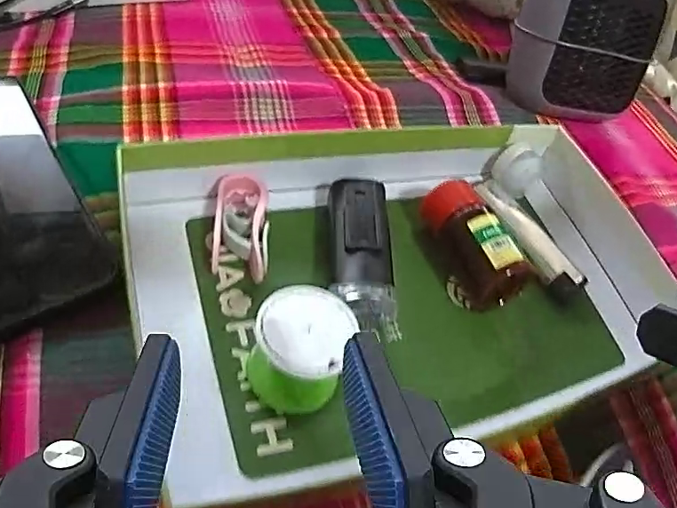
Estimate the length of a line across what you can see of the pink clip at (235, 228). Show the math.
True span ≈ 2.3 cm
Edge pixels: (213, 227), (267, 230)
Span in the image = √((267 - 213)² + (230 - 227)²) = 54 px
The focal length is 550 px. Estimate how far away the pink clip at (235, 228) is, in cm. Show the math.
Distance from the camera = focal length × true span / span in the image = 550 × 2.3 / 54 = 23.4 cm
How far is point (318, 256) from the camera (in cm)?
23.6
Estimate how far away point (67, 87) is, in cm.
30.1
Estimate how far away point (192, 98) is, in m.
0.298
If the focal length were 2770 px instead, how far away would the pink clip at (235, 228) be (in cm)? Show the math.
Distance from the camera = focal length × true span / span in the image = 2770 × 2.3 / 54 = 118.0 cm
